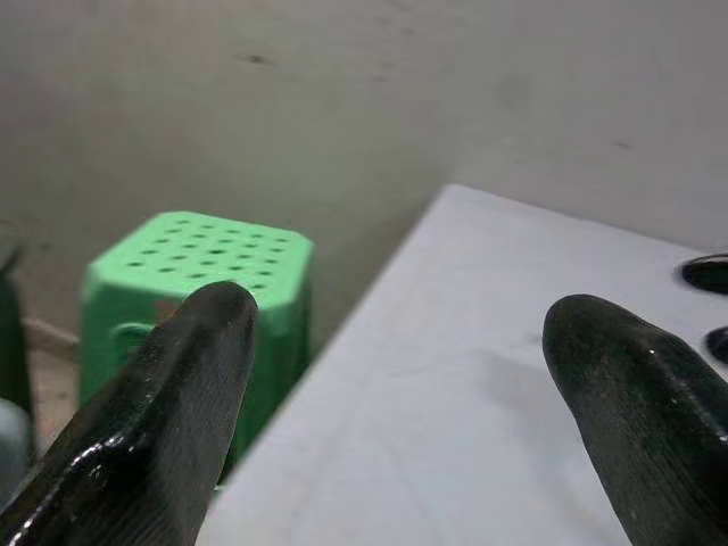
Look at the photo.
Find the depth of pixel (x=178, y=151). Use m. Round it. Just the number. Answer: 0.85
Which has the larger distance to the camera, pixel (x=311, y=462) or pixel (x=423, y=27)? Answer: pixel (x=423, y=27)
what depth is pixel (x=638, y=224) at
Use m. Round it. Just the number. Answer: 0.85
Is it more than 0.1 m from the camera to pixel (x=528, y=454)? Answer: yes
Tell me how far into the scene pixel (x=233, y=488) sits, measured from the camera. Use m. Round it. Just the number. Answer: 0.16
In this picture, how far from the camera is pixel (x=421, y=115) in m? Round it. Just the number. Answer: 0.80
